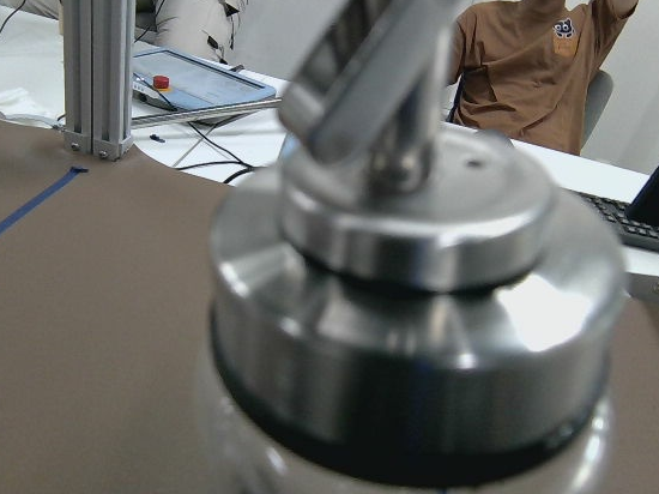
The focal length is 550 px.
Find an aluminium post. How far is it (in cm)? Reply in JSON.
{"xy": [97, 37], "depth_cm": 53.9}
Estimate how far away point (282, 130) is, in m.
1.023
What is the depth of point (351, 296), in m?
0.190
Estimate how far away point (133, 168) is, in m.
0.606
